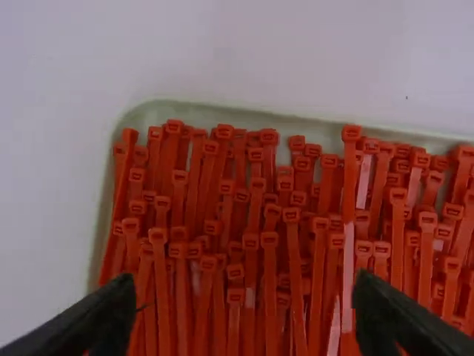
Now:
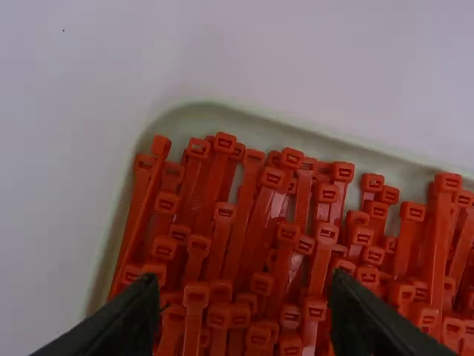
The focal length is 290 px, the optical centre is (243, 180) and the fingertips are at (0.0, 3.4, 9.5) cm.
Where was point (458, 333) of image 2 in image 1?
[369, 252]
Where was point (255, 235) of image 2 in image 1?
[205, 191]
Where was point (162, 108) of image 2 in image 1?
[128, 108]
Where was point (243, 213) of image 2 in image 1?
[194, 176]
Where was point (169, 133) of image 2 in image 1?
[135, 125]
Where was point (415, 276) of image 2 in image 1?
[334, 212]
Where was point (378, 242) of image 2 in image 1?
[306, 189]
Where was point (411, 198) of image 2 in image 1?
[332, 151]
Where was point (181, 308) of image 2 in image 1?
[149, 246]
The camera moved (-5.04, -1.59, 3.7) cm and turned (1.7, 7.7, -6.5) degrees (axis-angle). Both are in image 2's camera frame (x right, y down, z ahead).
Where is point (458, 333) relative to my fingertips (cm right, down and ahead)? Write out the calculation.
Same point in image 1: (369, 252)
Lens distortion: small
With the camera's turn undone = (369, 252) rotated by (-1.7, -7.7, 6.5) degrees = (317, 269)
Parallax in x = 317 - 458 = -141 px
Pixels from centre = 317 - 243 = 74 px
Depth = (focal length * move right - pixels from centre * move ahead) / parallax = (290 * (-5.04) - 74 * 3.7) / (-141) = (-1461.6 - 273.8) / (-141) = -1735.4 / (-141) = 12.3 cm
Right of the camera = (x - centre x) * depth / focal length = (458 - 243) * 12.3 / 290 = 9.1 cm
Down from the camera = (y - centre y) * depth / focal length = (333 - 180) * 12.3 / 290 = 6.5 cm
Offset = (right, down, depth) - fingertips = (9.1, 6.5, 12.3) - (0.0, 3.4, 9.5) = (9.1, 3.1, 2.8) cm
Would the fingertips close on that exact spot? no
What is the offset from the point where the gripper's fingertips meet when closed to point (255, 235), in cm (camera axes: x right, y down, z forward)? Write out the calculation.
Same point in image 1: (205, 191)
Lens distortion: small
With the camera's turn undone = (205, 191) rotated by (-1.7, -7.7, 6.5) degrees = (163, 193)
Parallax in x = 163 - 255 = -92 px
Pixels from centre = 163 - 243 = -80 px
Depth = (focal length * move right - pixels from centre * move ahead) / parallax = (290 * (-5.04) - (-80) * 3.7) / (-92) = (-1461.6 - (-296)) / (-92) = -1165.6 / (-92) = 12.7 cm
Right of the camera = (x - centre x) * depth / focal length = (255 - 243) * 12.7 / 290 = 0.5 cm
Down from the camera = (y - centre y) * depth / focal length = (235 - 180) * 12.7 / 290 = 2.4 cm
Offset = (right, down, depth) - fingertips = (0.5, 2.4, 12.7) - (0.0, 3.4, 9.5) = (0.5, -1.0, 3.2) cm
Would the fingertips close on that exact spot? no
